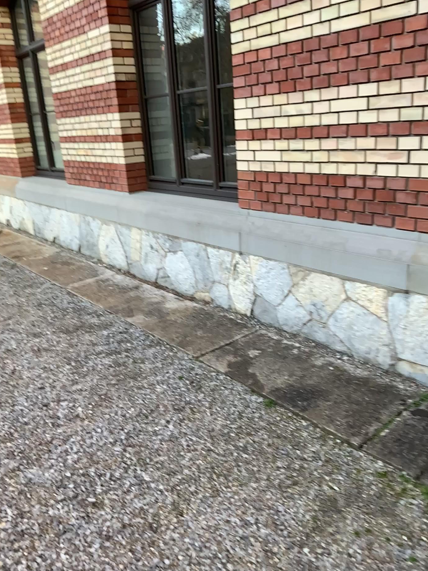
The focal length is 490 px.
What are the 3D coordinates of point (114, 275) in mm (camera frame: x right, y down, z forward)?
(-981, -96, 4806)

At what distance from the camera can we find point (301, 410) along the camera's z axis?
2.61m

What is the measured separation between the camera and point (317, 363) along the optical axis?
3036 millimetres

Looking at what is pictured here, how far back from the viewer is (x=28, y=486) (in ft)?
7.34

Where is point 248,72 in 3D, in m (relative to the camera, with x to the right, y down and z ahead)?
(0.23, -1.42, 3.24)

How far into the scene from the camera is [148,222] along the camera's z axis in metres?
4.52

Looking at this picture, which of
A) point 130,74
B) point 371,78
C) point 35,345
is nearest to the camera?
point 371,78

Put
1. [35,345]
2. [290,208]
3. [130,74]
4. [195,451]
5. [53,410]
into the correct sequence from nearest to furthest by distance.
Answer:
[195,451] < [53,410] < [290,208] < [35,345] < [130,74]

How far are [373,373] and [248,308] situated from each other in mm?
1208

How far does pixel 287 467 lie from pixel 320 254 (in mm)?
1389

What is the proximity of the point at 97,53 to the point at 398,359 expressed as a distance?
3.93 m

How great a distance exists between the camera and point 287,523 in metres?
1.91

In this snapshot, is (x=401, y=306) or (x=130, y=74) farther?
(x=130, y=74)

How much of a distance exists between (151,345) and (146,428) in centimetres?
103

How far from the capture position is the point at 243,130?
3.41 m

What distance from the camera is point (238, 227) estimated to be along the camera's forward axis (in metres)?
3.69

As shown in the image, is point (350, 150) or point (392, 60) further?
point (350, 150)

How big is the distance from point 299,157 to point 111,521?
2.32 metres

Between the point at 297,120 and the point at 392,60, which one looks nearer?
the point at 392,60

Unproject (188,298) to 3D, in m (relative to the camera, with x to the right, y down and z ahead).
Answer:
(-0.22, 0.12, 4.26)

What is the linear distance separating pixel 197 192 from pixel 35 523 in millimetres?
3403

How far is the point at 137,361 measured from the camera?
10.9 feet

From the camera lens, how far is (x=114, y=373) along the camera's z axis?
318 cm
